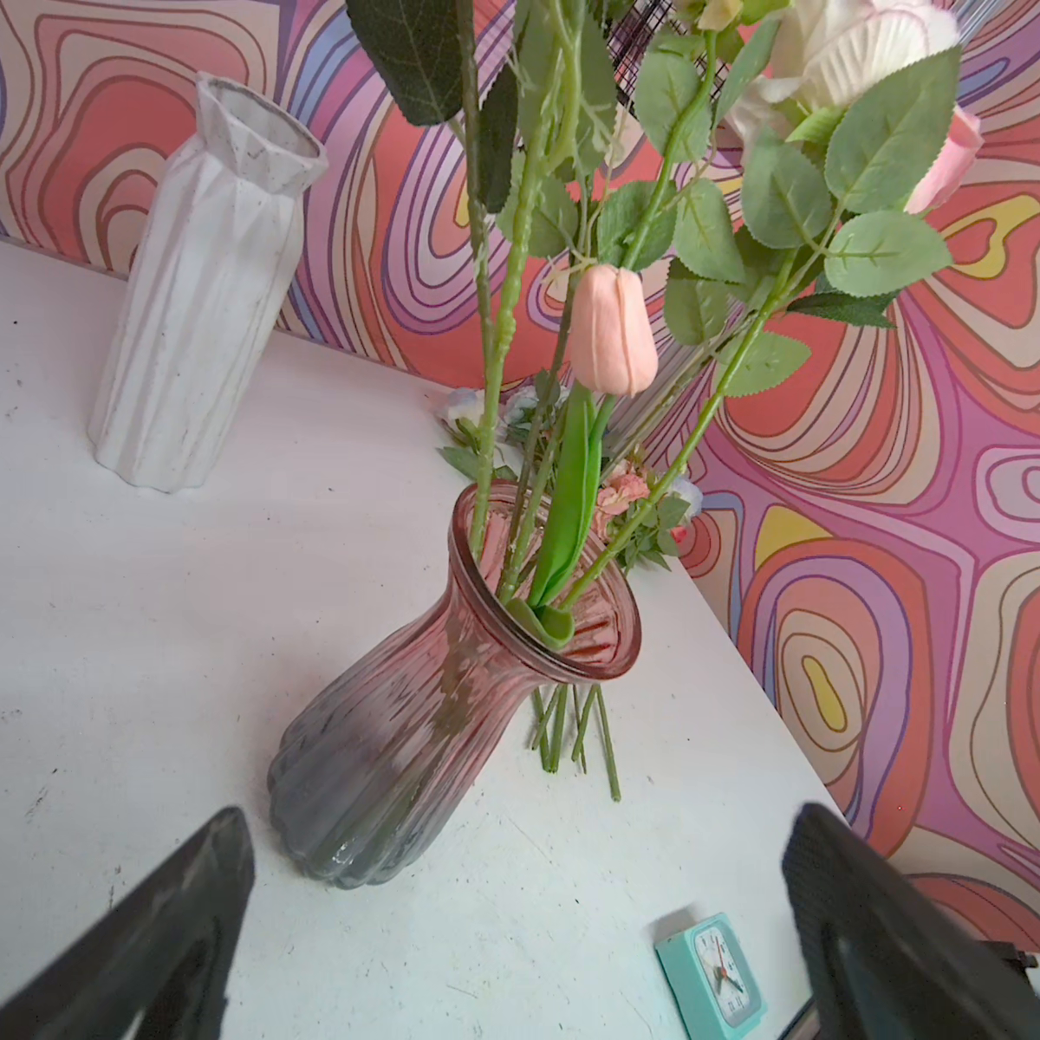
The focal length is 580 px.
Question: If the teal clock is struck on the side facing toward the white vase, which way does it get knocked from the camera's view, left or right?
Answer: Right

Question: In top-left-origin pixel coordinates, is the y of the white vase minus the y of the teal clock positive or negative?
Answer: Negative

Question: In image pixel coordinates, with x growing rightward, does the white vase have a larger x value than the teal clock?
Answer: No

